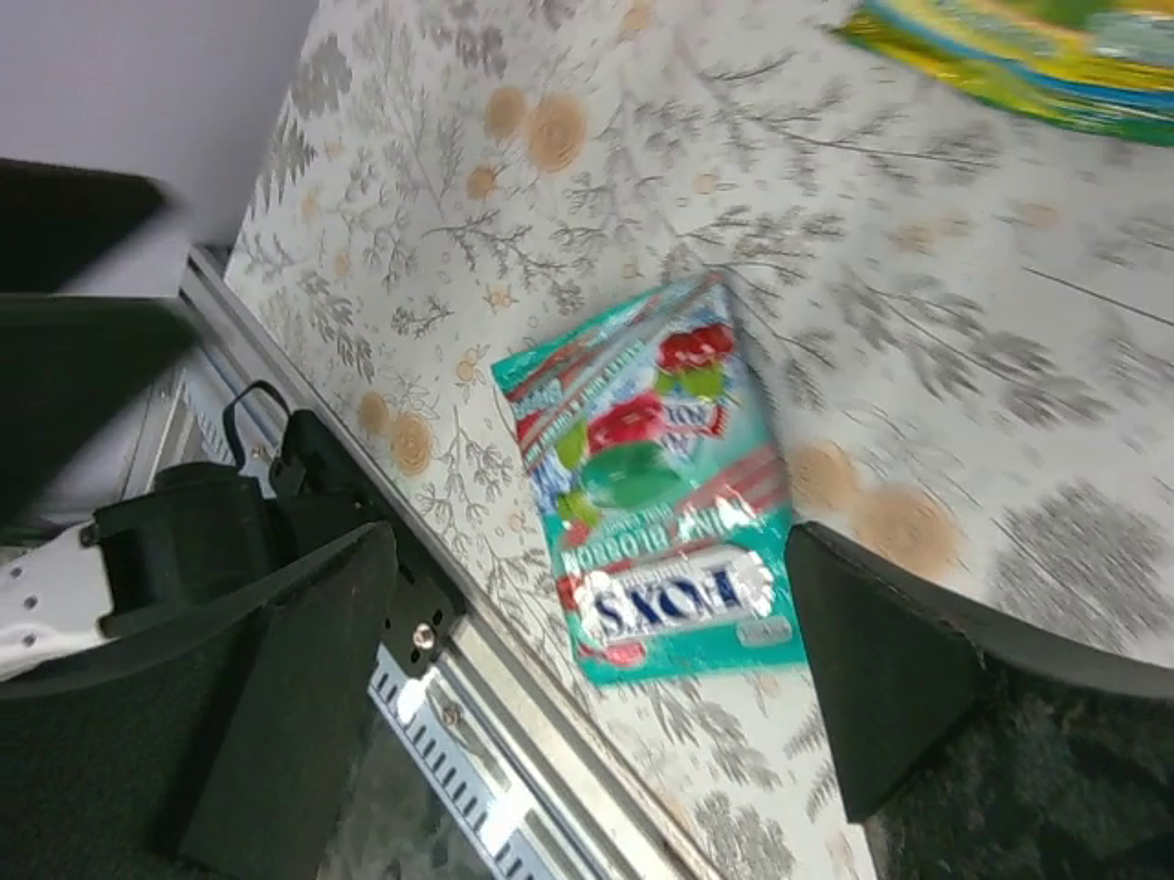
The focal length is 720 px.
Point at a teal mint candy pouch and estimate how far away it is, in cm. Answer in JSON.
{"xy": [650, 453], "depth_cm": 32.0}
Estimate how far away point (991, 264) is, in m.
0.263
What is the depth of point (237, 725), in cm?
8.4
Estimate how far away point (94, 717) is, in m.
0.061
